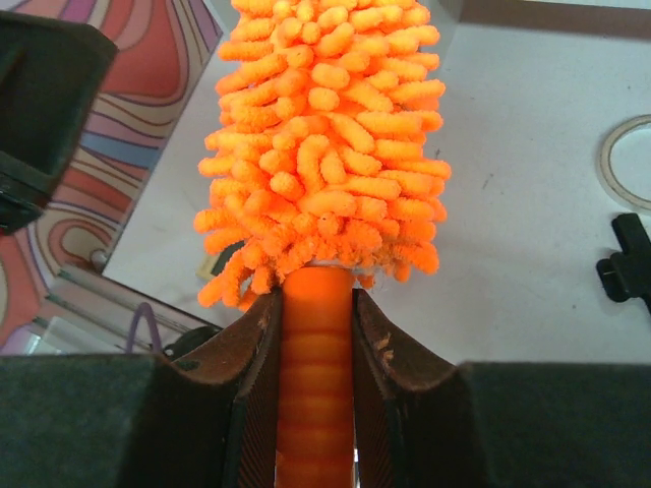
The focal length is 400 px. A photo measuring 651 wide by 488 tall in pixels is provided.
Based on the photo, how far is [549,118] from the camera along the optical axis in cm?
37.9

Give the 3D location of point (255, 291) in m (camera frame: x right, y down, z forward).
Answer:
(-0.022, 0.014, 0.128)

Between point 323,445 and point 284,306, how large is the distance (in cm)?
4.1

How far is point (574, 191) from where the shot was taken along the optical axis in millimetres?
352

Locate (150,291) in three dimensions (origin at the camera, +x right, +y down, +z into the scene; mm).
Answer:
(-194, 48, 446)

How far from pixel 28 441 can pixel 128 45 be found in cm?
57.4

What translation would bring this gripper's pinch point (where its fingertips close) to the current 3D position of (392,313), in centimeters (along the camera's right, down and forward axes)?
(6.3, 4.2, 21.5)

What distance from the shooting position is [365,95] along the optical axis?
13.5 centimetres

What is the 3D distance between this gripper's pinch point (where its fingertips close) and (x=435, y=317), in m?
0.230

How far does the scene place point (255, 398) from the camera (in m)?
0.074

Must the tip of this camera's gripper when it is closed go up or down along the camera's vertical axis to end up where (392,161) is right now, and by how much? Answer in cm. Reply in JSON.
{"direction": "up", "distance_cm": 4.7}

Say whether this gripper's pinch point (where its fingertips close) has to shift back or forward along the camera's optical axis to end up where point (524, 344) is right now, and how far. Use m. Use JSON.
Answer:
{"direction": "forward", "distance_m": 0.177}

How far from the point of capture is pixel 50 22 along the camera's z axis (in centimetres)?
13.6

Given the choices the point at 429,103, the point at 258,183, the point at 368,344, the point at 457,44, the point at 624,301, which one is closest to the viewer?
the point at 368,344

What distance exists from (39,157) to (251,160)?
0.206 ft

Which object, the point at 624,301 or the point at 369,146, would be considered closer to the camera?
the point at 369,146

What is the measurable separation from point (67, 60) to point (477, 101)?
1.220 ft

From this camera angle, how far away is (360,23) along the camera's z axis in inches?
5.49

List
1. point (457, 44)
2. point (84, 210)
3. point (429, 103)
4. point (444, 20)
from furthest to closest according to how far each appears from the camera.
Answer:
point (84, 210)
point (457, 44)
point (444, 20)
point (429, 103)

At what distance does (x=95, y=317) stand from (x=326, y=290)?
427 millimetres

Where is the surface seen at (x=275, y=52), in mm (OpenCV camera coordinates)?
(-18, -71, 145)

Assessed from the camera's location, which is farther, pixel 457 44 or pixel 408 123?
pixel 457 44

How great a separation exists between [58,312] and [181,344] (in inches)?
11.79

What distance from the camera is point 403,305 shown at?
0.364 m

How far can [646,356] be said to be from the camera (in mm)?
302

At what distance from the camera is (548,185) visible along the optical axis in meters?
0.360

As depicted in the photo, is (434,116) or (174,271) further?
(174,271)
